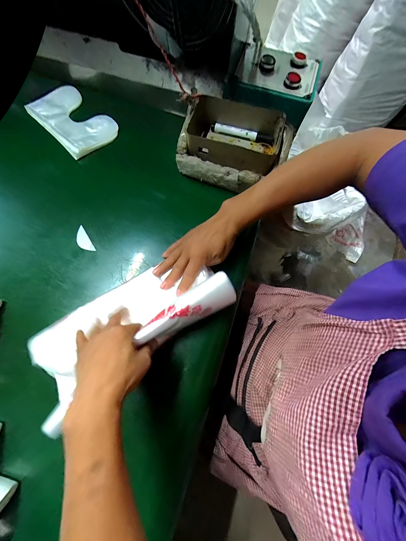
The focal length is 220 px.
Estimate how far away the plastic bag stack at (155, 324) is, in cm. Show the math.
Opposite edges: (40, 429), (232, 284)
True span across the view ≈ 36.0 cm
Span in the image = sqrt((232 - 40)^2 + (429 - 284)^2) = 241 px
Distance from the camera = focal length * true span / span in the image = 220 * 36.0 / 241 = 32.9 cm
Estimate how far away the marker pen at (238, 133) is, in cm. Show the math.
Opposite edges: (211, 126), (273, 141)
True span across the view ≈ 13.2 cm
Span in the image = sqrt((273 - 211)^2 + (141 - 126)^2) = 64 px
Distance from the camera = focal length * true span / span in the image = 220 * 13.2 / 64 = 45.4 cm
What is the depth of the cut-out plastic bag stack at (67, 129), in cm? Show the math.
Opposite edges: (47, 93), (102, 147)
True span across the view ≈ 16.6 cm
Span in the image = sqrt((102 - 47)^2 + (147 - 93)^2) = 77 px
Distance from the camera = focal length * true span / span in the image = 220 * 16.6 / 77 = 47.4 cm
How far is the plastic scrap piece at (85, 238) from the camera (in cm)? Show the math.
Opposite edges: (79, 225), (94, 251)
True span across the view ≈ 5.5 cm
Span in the image = sqrt((94 - 79)^2 + (251 - 225)^2) = 30 px
Distance from the camera = focal length * true span / span in the image = 220 * 5.5 / 30 = 40.3 cm
